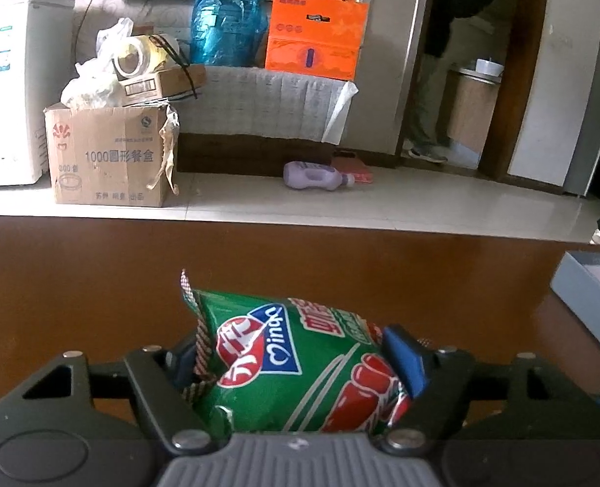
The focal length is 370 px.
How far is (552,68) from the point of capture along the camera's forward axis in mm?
2017

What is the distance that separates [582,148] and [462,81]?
126.5 cm

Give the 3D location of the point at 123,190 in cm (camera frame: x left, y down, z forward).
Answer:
(65.3, -19.6, 123.9)

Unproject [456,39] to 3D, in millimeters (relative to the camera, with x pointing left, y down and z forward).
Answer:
(-1497, -1951, 2882)

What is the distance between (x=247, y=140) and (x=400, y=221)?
0.767 m

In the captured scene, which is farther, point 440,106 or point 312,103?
point 440,106

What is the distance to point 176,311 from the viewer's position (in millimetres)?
218

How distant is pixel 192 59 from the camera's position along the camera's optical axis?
1.462m

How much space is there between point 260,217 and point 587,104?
2.920 meters

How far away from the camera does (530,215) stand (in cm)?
192.4

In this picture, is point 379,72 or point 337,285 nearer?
point 337,285

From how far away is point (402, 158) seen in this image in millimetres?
2372

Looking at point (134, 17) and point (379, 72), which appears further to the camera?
point (379, 72)

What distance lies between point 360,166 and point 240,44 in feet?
2.940

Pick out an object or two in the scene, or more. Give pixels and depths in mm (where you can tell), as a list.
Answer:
- box (594, 311): 255 mm
- green bag (305, 360)

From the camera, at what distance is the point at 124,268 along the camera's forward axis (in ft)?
0.802

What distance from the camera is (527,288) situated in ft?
0.997

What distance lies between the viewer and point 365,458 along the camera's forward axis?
51mm
